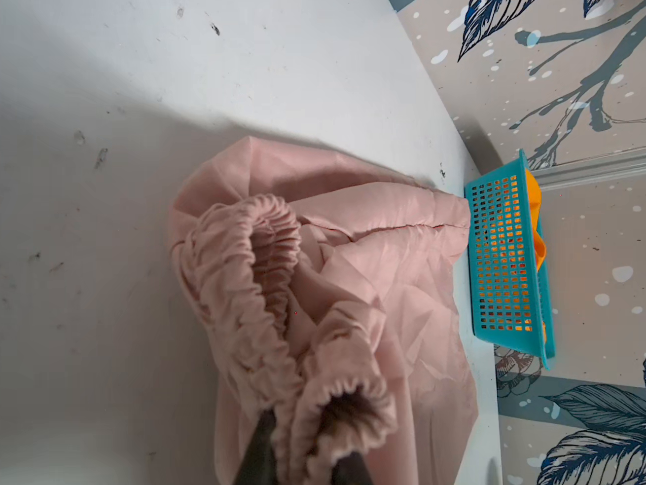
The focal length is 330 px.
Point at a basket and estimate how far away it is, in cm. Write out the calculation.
Pixel: (513, 322)
Opposite edges: (498, 169), (515, 349)
Size in pixels = √((515 - 498)² + (349 - 169)²) = 181 px
Real size ≈ 29.7 cm
Distance = focal length × real size / size in pixels = 330 × 29.7 / 181 = 54.1 cm
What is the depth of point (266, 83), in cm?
23.0
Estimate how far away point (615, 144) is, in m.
0.70
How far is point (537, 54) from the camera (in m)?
0.53
